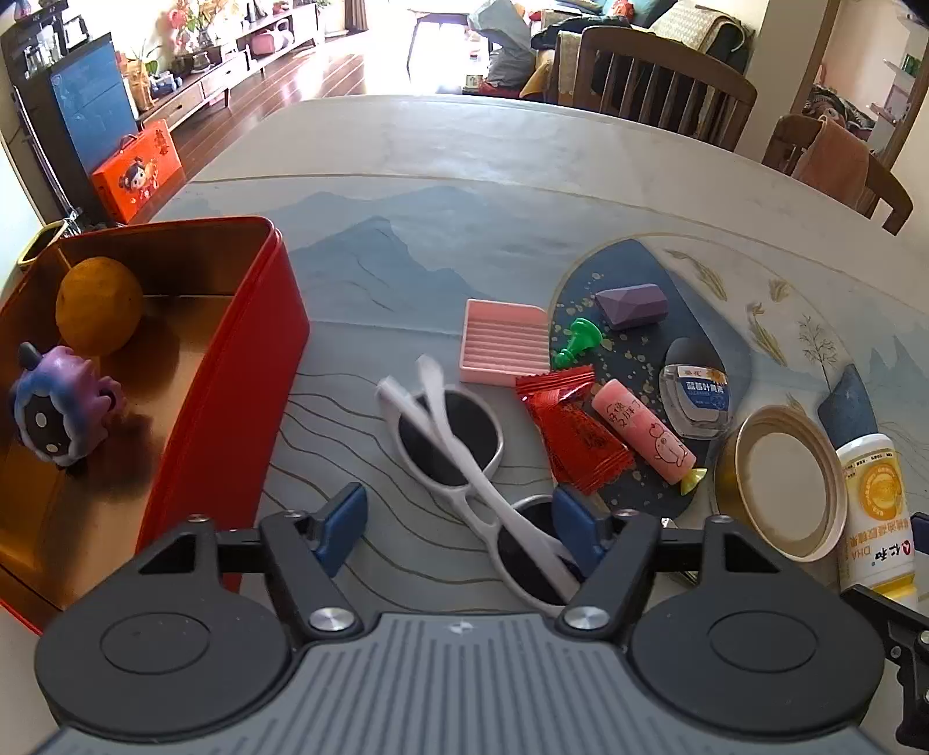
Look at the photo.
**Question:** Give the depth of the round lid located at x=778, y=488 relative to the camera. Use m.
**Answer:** 0.151 meters

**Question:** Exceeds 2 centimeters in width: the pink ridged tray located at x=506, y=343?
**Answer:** yes

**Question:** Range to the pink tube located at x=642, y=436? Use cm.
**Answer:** 17.1 centimeters

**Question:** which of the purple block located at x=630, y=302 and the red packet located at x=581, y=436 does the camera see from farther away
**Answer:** the purple block

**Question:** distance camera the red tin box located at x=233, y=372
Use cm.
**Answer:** 13.6 centimeters

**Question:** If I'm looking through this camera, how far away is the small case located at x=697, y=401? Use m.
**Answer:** 0.177 meters

